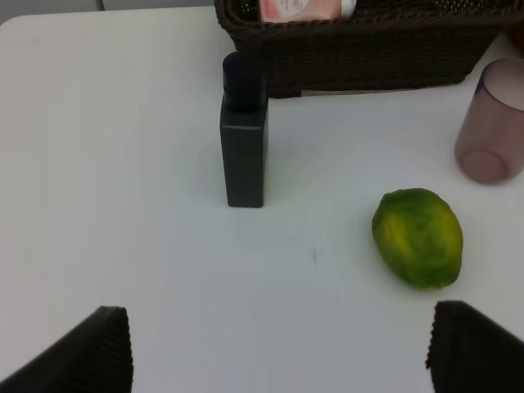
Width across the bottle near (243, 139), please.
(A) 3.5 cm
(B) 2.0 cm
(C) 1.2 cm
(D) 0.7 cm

A

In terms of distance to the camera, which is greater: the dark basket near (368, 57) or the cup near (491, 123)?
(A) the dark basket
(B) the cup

A

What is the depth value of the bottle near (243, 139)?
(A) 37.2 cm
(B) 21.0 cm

A

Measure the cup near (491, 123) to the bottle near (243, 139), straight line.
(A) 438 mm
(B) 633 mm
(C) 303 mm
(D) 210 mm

D

